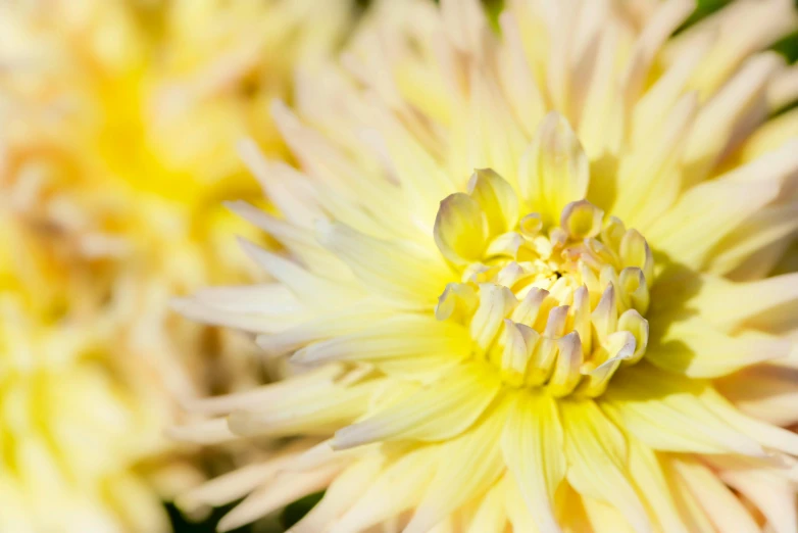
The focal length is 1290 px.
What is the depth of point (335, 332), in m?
0.21
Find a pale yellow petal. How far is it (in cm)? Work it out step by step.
Pixel: (427, 410)
Edges: (333, 445), (498, 384)
Size in pixels = √((498 − 333)² + (445 − 384)²) = 176 px
True size ≈ 2.9 cm
Distance = focal length × true size / size in pixels = 1290 × 2.9 / 176 = 21.3 cm
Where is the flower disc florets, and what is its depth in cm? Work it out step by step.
Pixel: (545, 288)
Edges: (441, 204), (639, 359)
Size in pixels = √((639 − 441)² + (359 − 204)²) = 251 px
True size ≈ 4.2 cm
Distance = focal length × true size / size in pixels = 1290 × 4.2 / 251 = 21.6 cm
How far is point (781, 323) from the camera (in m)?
0.22
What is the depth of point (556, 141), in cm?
21.8
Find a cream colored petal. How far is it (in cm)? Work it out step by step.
Pixel: (395, 345)
Edges: (293, 355), (470, 339)
Size in pixels = √((470 − 293)² + (355 − 339)²) = 178 px
True size ≈ 3.0 cm
Distance = focal length × true size / size in pixels = 1290 × 3.0 / 178 = 21.7 cm
